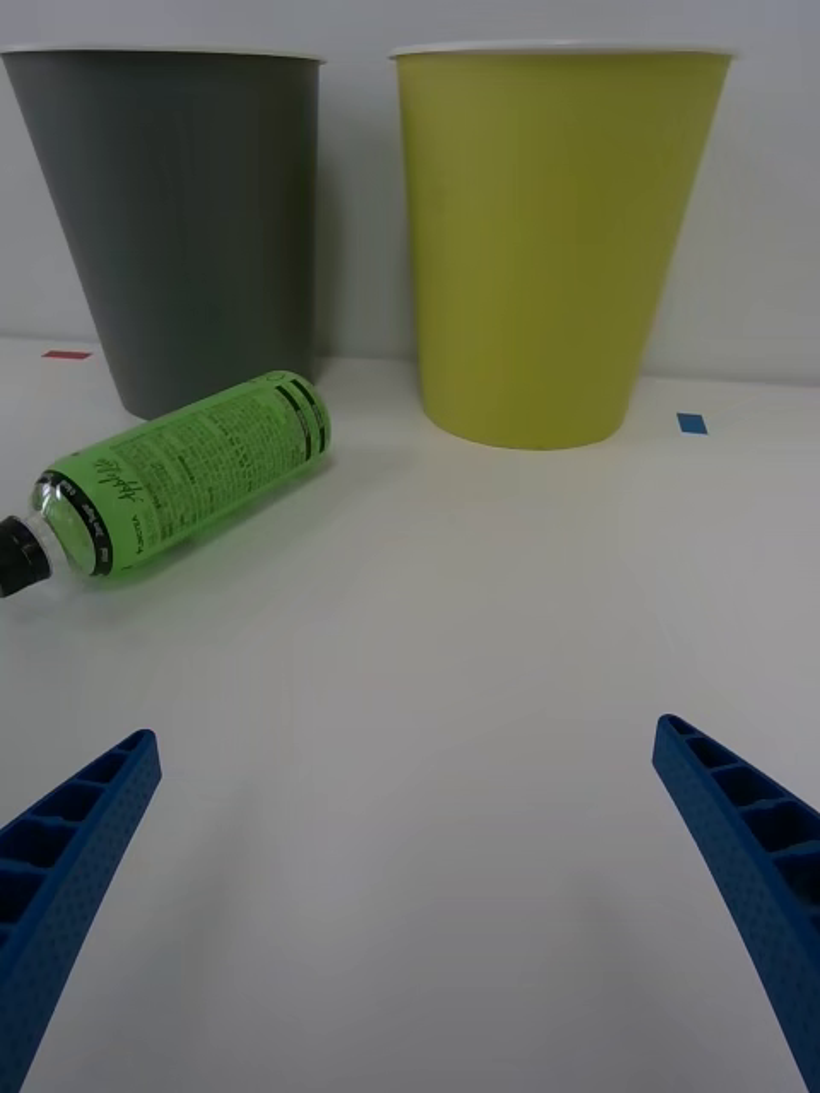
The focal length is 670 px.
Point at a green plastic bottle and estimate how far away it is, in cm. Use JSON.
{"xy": [137, 496], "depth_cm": 31.5}
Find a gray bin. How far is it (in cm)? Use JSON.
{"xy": [187, 217], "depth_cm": 41.1}
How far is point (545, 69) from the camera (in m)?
0.332
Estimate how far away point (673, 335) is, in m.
0.579
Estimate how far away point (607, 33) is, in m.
0.469
